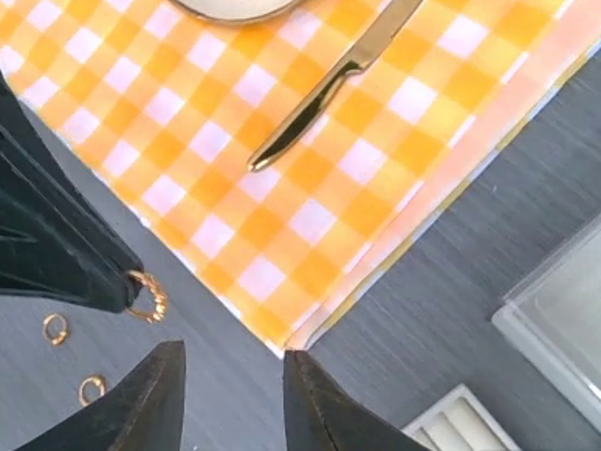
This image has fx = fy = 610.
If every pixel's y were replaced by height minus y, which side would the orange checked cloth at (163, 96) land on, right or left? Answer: left
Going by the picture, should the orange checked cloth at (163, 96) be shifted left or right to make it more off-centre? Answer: left
